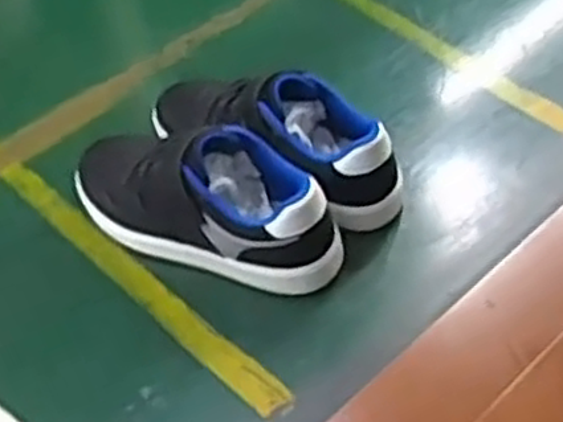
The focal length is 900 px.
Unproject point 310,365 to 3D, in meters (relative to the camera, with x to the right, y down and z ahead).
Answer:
(0.023, 0.117, 0.676)

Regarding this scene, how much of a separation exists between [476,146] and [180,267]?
26.5 centimetres

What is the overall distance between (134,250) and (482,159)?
29.1cm

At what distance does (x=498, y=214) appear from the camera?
2.367 ft

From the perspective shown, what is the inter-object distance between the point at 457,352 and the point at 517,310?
0.052 m

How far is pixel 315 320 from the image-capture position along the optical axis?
2.246ft

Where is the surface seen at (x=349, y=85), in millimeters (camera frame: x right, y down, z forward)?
(64, -115, 829)

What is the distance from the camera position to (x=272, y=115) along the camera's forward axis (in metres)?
0.680

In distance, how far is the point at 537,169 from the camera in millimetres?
740

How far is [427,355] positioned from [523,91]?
324 millimetres

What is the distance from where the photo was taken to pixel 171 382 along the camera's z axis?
0.651 metres

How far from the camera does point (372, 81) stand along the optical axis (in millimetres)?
828

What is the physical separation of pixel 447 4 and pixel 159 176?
15.52 inches

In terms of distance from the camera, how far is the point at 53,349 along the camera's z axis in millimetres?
729

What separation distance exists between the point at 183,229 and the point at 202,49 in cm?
26.4

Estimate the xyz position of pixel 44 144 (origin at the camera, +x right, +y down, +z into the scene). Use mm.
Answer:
(-196, -55, 816)

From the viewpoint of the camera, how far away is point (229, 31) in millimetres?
904

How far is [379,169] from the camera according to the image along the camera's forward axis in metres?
0.675
